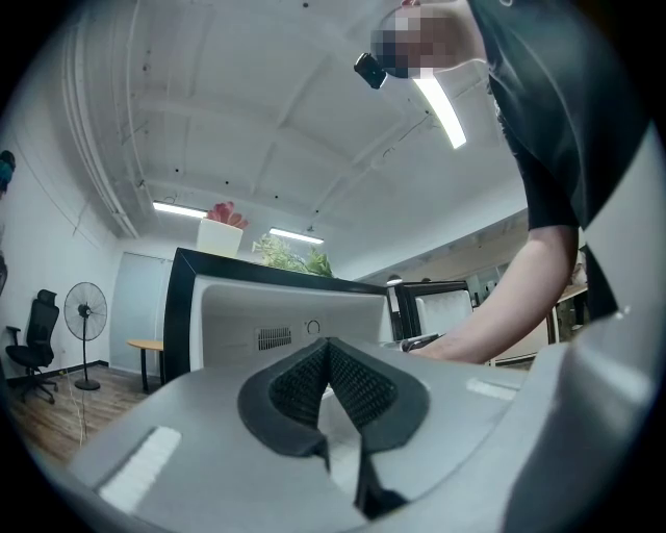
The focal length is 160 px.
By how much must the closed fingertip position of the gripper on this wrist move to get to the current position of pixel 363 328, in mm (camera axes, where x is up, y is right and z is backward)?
(-119, 76, -288)

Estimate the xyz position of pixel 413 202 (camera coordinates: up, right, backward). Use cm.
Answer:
(147.1, 193.5, -336.0)

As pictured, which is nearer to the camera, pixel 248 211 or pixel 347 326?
pixel 347 326

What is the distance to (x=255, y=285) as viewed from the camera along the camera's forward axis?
6.09 inches

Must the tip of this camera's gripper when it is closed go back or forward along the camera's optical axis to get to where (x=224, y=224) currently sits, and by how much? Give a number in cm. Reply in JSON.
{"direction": "forward", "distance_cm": 5.1}

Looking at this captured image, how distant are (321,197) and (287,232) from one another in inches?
46.87

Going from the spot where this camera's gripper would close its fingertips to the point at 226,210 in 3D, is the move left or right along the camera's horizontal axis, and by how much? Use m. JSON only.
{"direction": "left", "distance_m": 0.140}

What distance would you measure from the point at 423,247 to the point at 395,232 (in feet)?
2.61

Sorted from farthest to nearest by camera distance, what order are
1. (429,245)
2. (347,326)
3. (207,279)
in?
(429,245) > (347,326) > (207,279)

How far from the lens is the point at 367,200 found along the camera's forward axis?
361.2cm

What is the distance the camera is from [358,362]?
0.240ft

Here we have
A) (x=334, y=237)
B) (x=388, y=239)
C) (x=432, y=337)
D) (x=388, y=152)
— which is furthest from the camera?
(x=334, y=237)

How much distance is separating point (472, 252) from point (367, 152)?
3633 millimetres

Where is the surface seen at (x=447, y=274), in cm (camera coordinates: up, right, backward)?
(-28.7, 322.7, -380.7)

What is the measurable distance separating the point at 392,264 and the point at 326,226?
6.980 ft

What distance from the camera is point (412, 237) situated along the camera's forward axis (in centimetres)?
347.2

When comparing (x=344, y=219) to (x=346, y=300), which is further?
(x=344, y=219)

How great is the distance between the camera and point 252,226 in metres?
4.06

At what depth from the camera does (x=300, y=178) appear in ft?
9.83

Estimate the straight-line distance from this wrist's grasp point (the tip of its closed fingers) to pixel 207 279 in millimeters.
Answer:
128

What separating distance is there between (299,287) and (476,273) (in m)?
5.01

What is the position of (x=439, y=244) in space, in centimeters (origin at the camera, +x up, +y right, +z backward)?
(43.3, 232.2, -300.4)

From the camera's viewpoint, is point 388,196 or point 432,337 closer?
point 432,337

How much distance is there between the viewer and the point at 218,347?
0.841 ft

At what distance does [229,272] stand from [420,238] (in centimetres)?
389.0

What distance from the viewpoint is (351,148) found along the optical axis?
2.46 m

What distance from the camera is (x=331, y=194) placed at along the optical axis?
11.349ft
